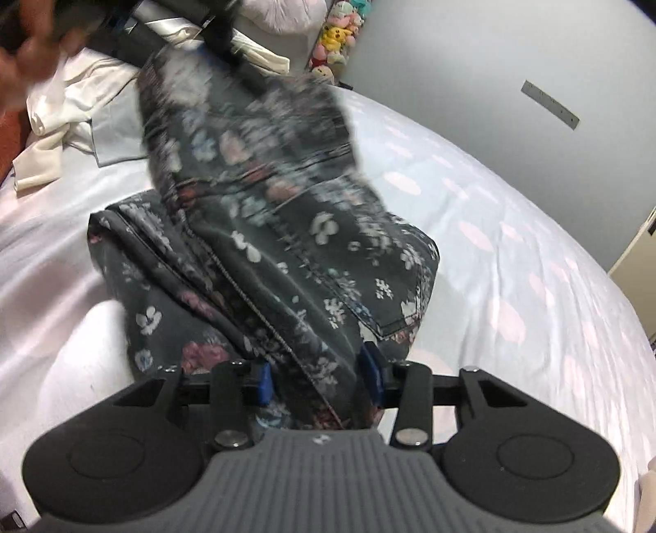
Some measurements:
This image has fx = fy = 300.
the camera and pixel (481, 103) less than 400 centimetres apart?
yes
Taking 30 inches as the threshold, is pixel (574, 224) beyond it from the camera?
yes
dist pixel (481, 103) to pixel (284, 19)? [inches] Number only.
52.9
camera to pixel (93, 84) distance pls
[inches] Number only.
10.4
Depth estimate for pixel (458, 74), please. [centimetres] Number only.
153.7
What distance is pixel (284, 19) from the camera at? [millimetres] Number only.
1350
